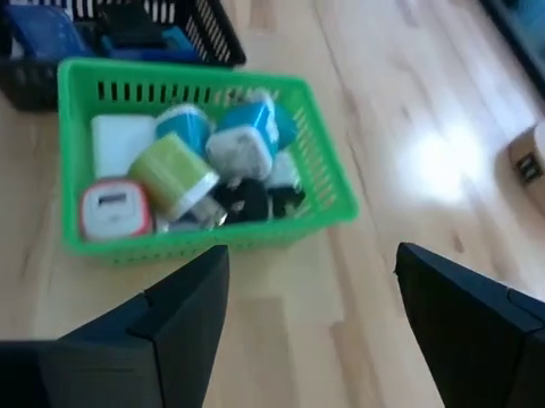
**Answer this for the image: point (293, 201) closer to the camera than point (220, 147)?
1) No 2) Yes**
1

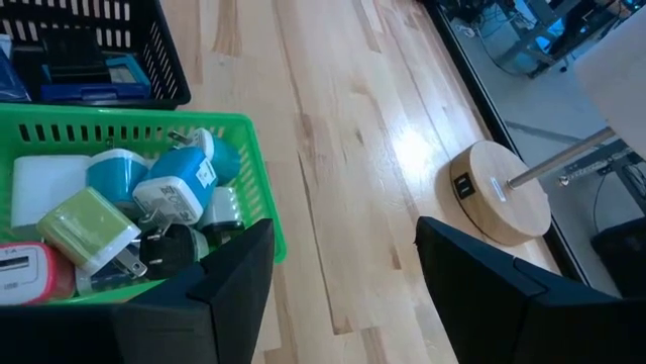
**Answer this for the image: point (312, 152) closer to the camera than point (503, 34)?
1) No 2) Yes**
2

